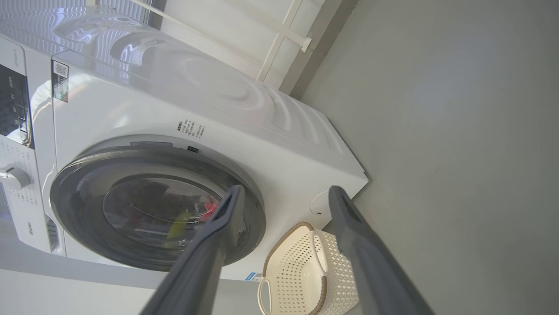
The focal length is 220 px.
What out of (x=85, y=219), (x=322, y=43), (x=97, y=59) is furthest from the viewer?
(x=322, y=43)

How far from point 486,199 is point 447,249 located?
103mm

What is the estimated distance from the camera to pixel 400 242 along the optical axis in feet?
1.418

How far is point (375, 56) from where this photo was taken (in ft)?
2.230

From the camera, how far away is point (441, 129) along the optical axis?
424mm

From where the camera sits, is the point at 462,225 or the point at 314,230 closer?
the point at 462,225

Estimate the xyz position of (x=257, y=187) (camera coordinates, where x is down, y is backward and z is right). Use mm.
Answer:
(67, -463, -49)

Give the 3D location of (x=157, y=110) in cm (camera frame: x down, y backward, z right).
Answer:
(-7.8, -35.4, -20.5)

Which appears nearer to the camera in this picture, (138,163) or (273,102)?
(138,163)

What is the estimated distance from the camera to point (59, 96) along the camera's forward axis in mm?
318

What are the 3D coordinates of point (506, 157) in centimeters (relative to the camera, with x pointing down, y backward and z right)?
(0.2, -31.6, 35.3)

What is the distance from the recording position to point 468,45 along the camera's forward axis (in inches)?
16.56

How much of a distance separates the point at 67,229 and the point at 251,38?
0.954 meters

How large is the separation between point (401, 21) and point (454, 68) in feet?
0.922

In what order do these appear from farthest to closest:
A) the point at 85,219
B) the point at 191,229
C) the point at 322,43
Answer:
the point at 322,43
the point at 191,229
the point at 85,219

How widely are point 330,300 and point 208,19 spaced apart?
3.600 ft

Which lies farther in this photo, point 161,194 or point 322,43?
point 322,43

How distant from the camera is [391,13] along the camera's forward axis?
2.197 feet

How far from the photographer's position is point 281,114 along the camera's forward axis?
55.1 cm

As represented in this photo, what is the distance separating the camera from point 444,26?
18.98 inches

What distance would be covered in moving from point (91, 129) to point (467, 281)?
66.1 cm

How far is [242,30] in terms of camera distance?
962 mm

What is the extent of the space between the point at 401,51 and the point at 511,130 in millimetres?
368
